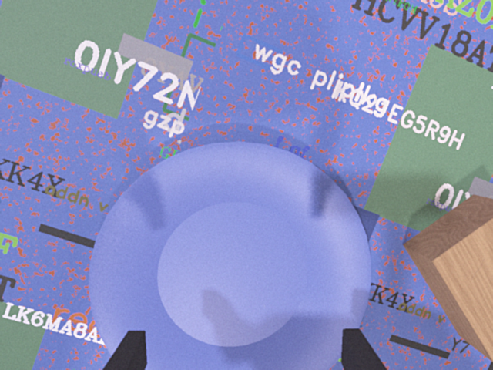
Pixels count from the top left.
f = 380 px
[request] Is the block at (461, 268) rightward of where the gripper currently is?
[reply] yes
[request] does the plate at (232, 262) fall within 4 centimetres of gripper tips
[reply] no
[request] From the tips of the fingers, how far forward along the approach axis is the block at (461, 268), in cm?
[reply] about 6.1 centimetres
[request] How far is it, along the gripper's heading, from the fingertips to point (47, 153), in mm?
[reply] about 71 millimetres
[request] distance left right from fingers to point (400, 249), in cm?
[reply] 10.0 centimetres right
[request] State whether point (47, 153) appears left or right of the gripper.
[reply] left
